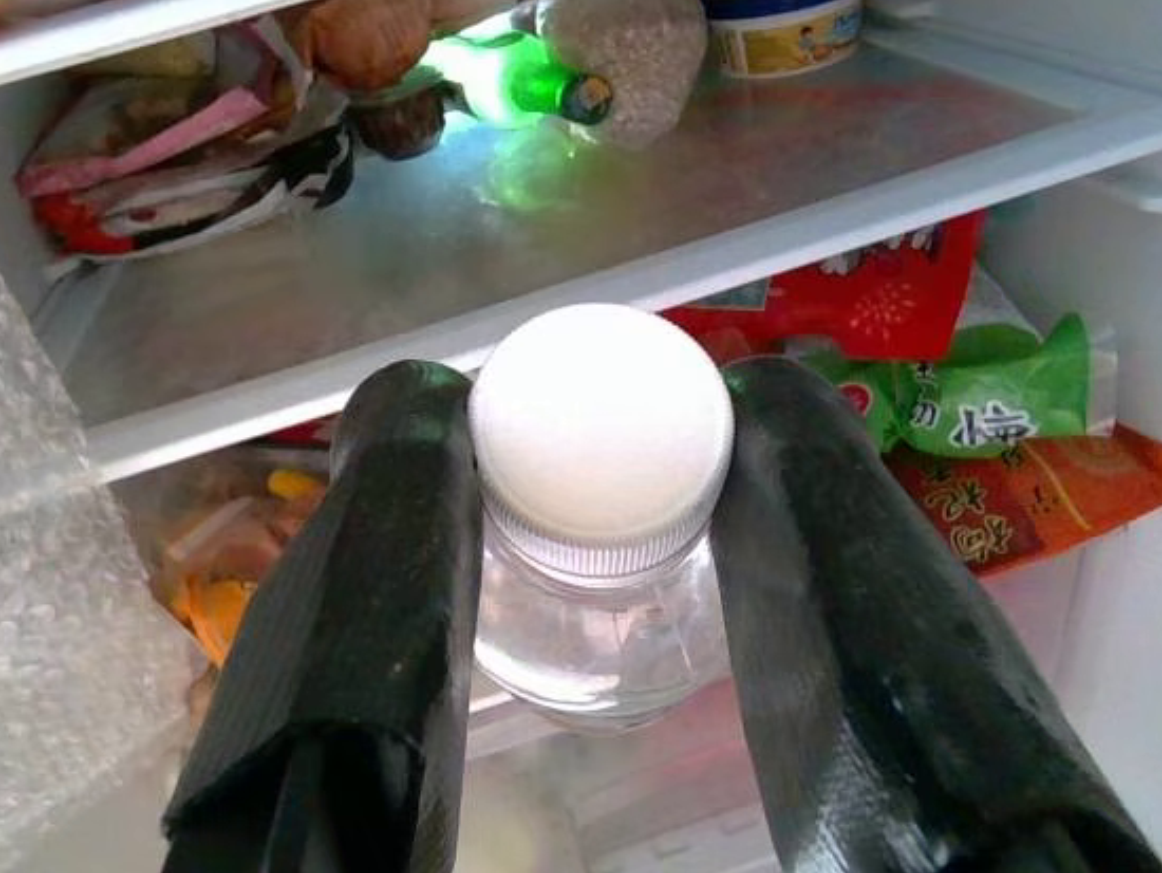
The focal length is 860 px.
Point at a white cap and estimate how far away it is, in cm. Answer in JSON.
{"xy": [601, 409], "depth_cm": 9.0}
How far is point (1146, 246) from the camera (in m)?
0.420
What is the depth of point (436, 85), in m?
0.585
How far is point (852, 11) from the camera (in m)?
0.541
